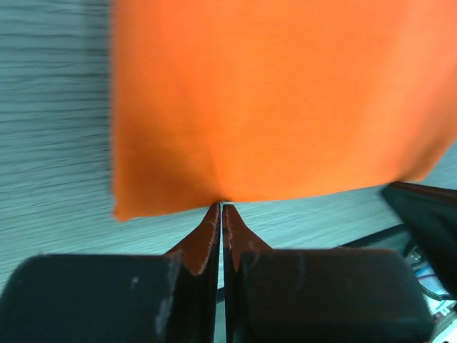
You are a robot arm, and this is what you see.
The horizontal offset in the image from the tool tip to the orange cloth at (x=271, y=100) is 0.022 metres to the right.
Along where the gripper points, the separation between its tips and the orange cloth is 0.021 metres.
